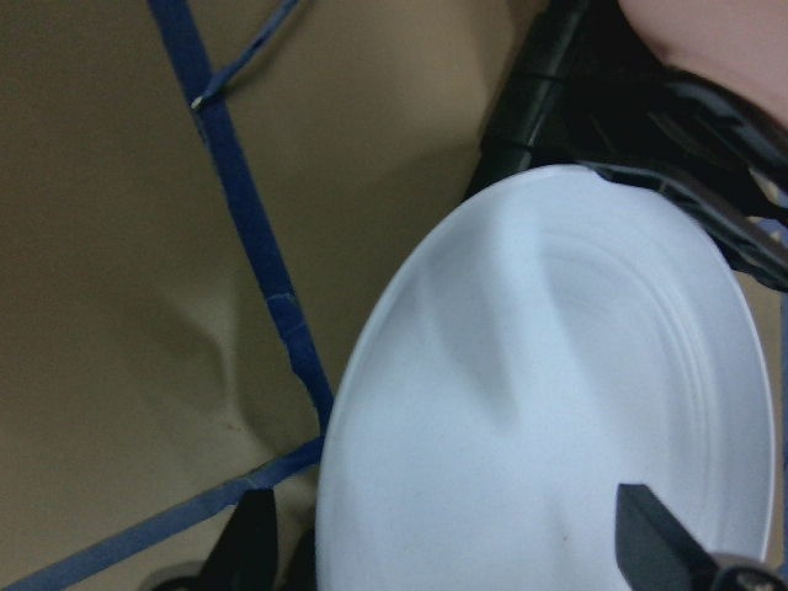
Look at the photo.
[request] Are the gripper and the plate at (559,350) aligned to within 3cm? Reply YES or NO.
[reply] NO.
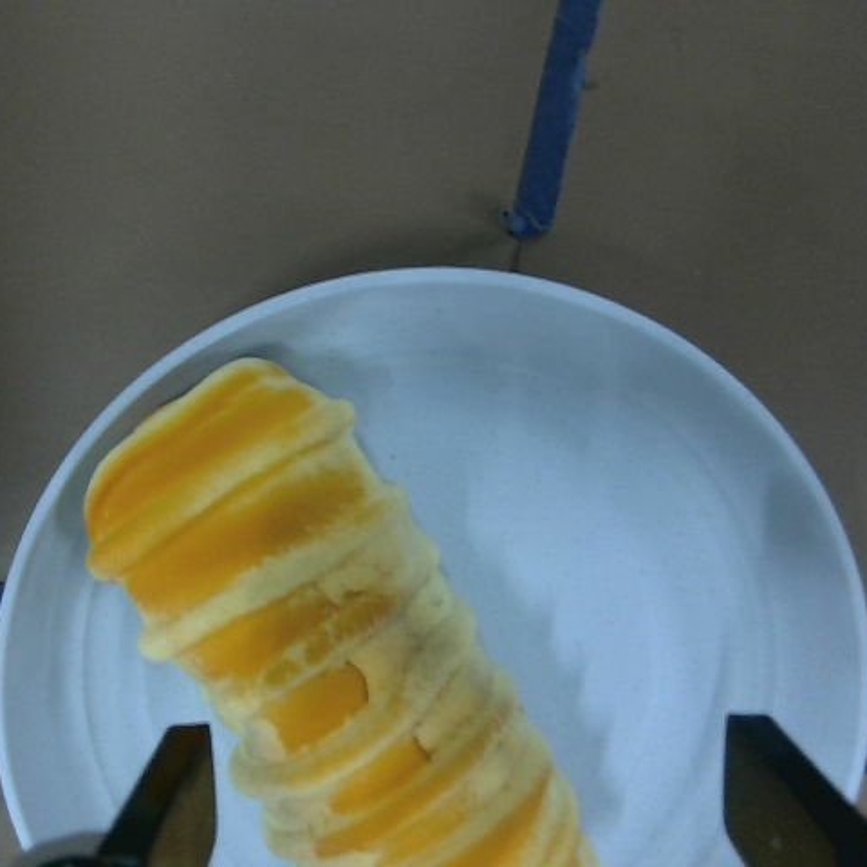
[request] Are the gripper and the plate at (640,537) aligned to within 2.4cm? Reply YES or NO.
[reply] NO.
